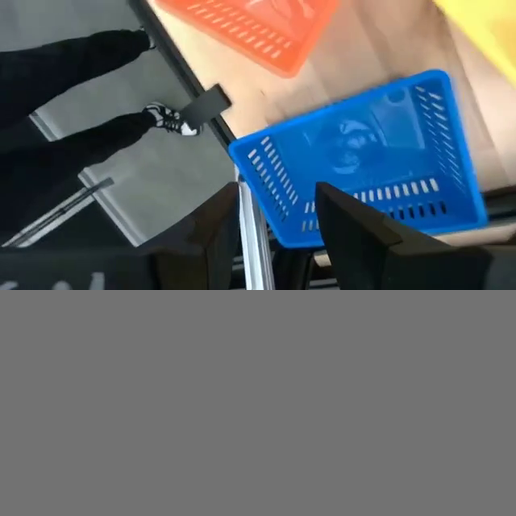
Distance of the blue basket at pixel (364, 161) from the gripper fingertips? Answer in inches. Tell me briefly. 6.1 inches from the fingertips.
